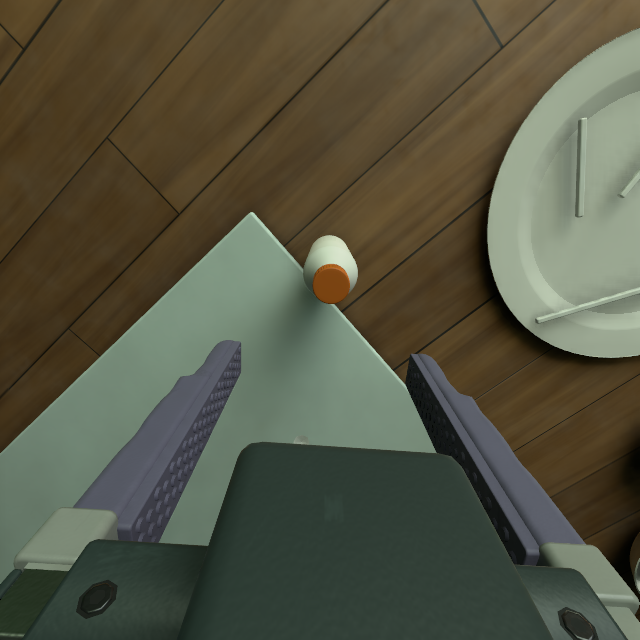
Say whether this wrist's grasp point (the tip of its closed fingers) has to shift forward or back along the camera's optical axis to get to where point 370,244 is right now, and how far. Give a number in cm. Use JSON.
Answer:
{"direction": "forward", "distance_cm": 25.2}

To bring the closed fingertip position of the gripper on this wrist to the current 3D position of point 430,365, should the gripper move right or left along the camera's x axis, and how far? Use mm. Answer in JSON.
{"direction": "right", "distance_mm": 47}

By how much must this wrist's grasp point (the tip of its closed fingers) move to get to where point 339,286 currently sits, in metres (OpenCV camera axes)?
(0.012, -0.045, 0.085)

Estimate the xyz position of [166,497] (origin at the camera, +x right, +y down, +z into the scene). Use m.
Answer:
(-0.038, 0.044, 0.086)

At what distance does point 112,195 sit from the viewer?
0.407 metres

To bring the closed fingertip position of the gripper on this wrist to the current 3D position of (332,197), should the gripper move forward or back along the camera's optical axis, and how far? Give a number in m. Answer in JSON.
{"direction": "forward", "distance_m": 0.236}

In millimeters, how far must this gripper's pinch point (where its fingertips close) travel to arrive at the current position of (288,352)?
288

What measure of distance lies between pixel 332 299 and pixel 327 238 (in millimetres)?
135

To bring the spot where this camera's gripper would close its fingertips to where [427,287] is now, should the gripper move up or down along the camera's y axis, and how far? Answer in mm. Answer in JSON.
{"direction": "up", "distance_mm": 62}

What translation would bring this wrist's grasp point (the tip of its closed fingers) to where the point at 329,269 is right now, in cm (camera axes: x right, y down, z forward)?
(0.5, -5.7, 8.1)

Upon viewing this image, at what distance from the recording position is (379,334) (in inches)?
17.89

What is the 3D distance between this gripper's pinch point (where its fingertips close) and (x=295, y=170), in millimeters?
300

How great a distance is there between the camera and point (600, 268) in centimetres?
41.8

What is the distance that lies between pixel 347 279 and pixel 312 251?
0.231 feet

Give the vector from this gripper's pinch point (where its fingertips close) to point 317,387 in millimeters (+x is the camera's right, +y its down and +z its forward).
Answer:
(-6, 71, 299)

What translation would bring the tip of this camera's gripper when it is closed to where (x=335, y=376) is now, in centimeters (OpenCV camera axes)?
(1.9, 5.5, 29.4)

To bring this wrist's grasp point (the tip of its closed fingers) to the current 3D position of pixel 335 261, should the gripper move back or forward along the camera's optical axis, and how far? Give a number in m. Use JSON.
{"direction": "forward", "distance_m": 0.113}

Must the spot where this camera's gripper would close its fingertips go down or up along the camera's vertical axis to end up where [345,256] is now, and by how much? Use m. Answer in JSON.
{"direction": "up", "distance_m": 0.074}

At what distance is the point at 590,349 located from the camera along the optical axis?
1.441ft

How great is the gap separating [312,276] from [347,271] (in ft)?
0.096
